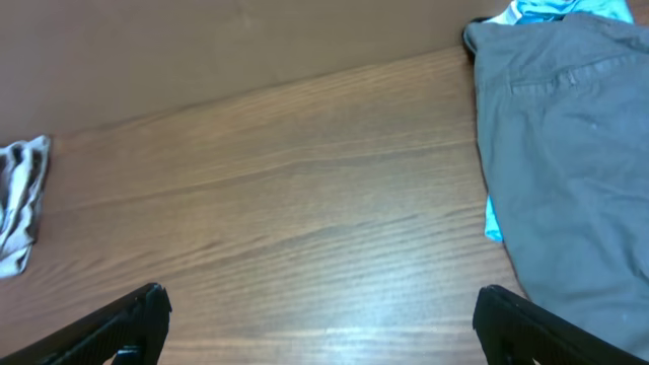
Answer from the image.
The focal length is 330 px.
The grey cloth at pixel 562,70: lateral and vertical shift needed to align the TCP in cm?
right by 27.6 centimeters and up by 3.1 centimeters

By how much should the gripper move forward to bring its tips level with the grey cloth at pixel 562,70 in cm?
around 32.5 centimeters

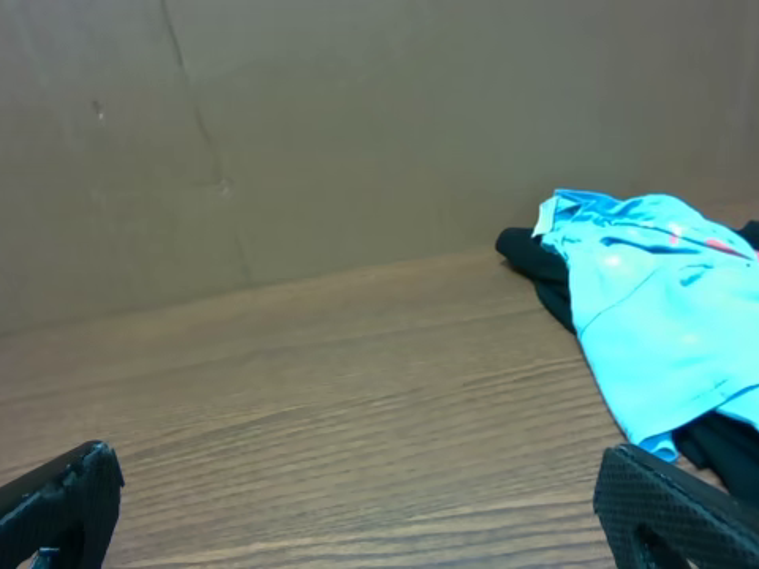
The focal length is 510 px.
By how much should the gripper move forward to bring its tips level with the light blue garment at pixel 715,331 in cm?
around 21.9 centimeters

